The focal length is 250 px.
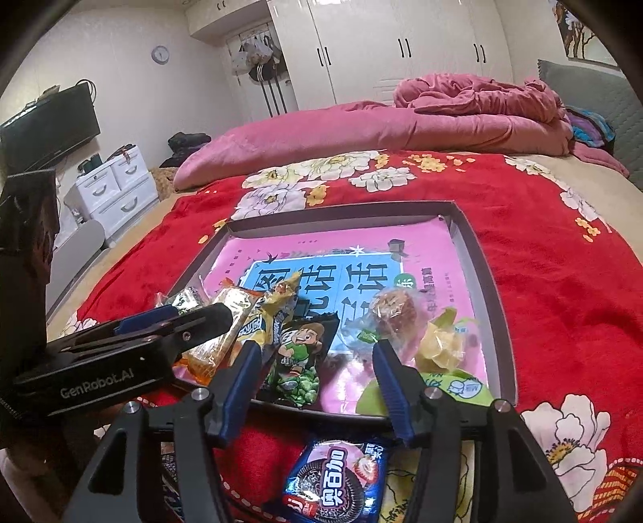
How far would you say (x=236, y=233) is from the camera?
1.109 feet

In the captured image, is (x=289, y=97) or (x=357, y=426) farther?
(x=289, y=97)

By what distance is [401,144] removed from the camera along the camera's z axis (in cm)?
51.7

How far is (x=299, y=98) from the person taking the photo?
2.070 meters

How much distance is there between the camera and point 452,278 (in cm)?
19.9

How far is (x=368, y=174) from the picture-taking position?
1.250 feet

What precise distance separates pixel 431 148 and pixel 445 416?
635mm

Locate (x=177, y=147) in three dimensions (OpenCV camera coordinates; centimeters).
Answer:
(-129.5, -123.0, 174.3)

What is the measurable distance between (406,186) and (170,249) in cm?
39.6

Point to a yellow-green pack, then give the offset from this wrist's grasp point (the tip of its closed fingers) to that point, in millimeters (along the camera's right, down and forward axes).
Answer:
(442, 346), offset (71, 1, -2)

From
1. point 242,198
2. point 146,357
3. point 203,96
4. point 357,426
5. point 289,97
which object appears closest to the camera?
point 146,357

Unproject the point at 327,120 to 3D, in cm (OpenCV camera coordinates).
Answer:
(2.4, -44.2, 57.6)

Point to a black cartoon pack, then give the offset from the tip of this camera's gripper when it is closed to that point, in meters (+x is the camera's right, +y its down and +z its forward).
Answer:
(299, 358), offset (-0.012, 0.009, 0.011)

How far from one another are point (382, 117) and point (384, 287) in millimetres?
556

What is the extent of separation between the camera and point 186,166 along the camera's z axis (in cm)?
73.4

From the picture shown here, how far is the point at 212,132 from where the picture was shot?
2.281m

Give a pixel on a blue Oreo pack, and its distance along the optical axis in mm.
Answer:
(338, 483), 98 mm

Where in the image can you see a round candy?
(392,308)

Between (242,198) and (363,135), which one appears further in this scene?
(363,135)

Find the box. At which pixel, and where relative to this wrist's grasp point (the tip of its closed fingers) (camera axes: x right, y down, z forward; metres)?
[486,290], offset (0.131, -0.030, 0.032)

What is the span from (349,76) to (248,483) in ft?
9.104

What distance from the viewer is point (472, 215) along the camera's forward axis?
9.80 inches
